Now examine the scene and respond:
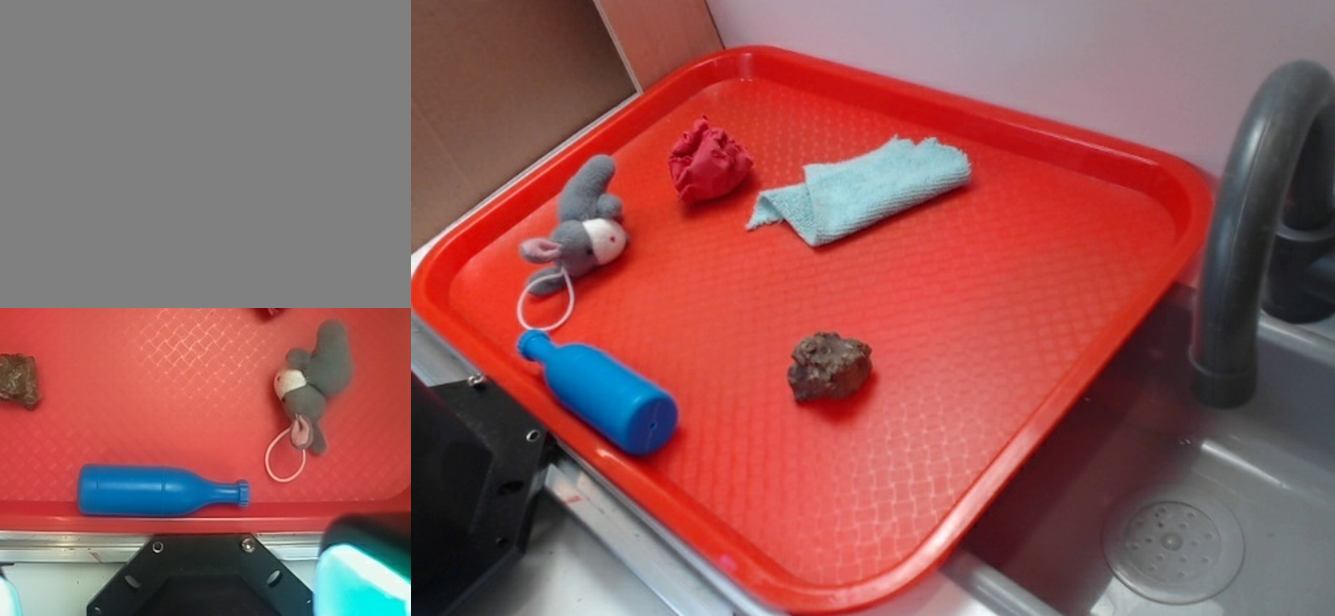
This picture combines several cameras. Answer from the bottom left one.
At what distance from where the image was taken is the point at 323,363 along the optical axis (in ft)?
0.843

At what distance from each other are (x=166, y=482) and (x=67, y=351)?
0.119 meters

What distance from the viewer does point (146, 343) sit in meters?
0.283

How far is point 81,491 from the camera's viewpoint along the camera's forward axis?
0.255 m

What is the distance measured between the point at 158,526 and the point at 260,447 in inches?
3.57

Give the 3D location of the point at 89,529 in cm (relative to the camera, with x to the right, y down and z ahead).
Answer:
(-7.7, 4.6, 27.1)

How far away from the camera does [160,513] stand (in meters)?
0.269

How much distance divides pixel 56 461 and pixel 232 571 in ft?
0.465

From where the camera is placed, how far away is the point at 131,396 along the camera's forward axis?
0.930 ft

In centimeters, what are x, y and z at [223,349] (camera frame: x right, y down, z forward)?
(1.4, -8.2, 28.9)

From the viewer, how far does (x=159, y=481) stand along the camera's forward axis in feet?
0.862

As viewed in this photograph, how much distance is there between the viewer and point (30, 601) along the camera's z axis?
282 mm

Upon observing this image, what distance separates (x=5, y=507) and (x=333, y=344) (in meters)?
0.242

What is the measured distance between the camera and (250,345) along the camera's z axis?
29.1 cm

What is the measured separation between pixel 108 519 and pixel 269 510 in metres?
0.110

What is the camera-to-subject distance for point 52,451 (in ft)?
0.914

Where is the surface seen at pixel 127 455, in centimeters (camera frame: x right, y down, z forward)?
(-5.5, -0.4, 28.4)
